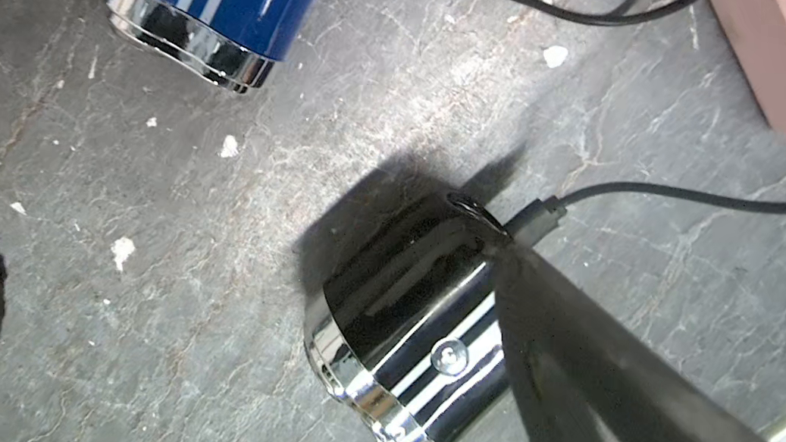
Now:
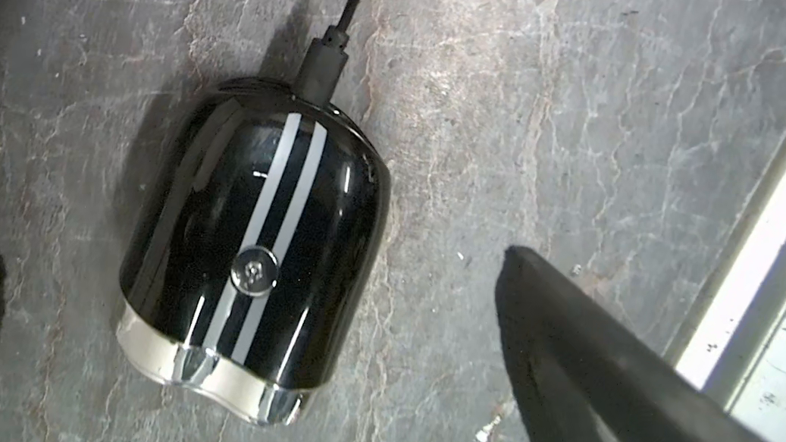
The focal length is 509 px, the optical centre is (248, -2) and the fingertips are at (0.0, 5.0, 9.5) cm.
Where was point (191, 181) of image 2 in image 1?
[415, 263]
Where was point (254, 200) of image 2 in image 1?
[470, 309]
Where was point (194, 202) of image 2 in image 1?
[421, 284]
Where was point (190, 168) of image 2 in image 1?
[418, 253]
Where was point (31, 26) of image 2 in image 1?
[304, 74]
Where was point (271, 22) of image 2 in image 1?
[487, 156]
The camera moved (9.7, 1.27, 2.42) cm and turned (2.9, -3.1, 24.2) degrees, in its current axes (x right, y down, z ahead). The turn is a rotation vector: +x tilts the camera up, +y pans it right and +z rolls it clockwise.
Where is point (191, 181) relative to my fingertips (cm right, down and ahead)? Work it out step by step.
In image 1: (415, 263)
Lens distortion: small
With the camera's turn undone = (415, 263) rotated by (-2.9, 3.1, -24.2) degrees = (555, 200)
Disparity in x = 555 - 191 = 364 px
Pixels from centre = 555 - 248 = 307 px
Depth = (focal length * move right - pixels from centre * move ahead) / disparity = (509 * 9.7 - 307 * 2.42) / 364 = (4937.3 - 742.94) / 364 = 4194.36 / 364 = 11.5 cm
Right of the camera ~ -1.3 cm
Down from the camera ~ 3.9 cm
Offset = (right, down, depth) - fingertips = (-1.3, 3.9, 11.5) - (0.0, 5.0, 9.5) = (-1.3, -1.1, 2.0) cm
Between the fingers? no
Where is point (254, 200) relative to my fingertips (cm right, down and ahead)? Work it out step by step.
In image 1: (470, 309)
Lens distortion: small
With the camera's turn undone = (470, 309) rotated by (-2.9, 3.1, -24.2) degrees = (631, 222)
Disparity in x = 631 - 254 = 377 px
Pixels from centre = 631 - 248 = 383 px
Depth = (focal length * move right - pixels from centre * move ahead) / disparity = (509 * 9.7 - 383 * 2.42) / 377 = (4937.3 - 926.86) / 377 = 4010.44 / 377 = 10.6 cm
Right of the camera ~ 0.1 cm
Down from the camera ~ 3.9 cm
Offset = (right, down, depth) - fingertips = (0.1, 3.9, 10.6) - (0.0, 5.0, 9.5) = (0.1, -1.1, 1.1) cm
Between the fingers? maybe
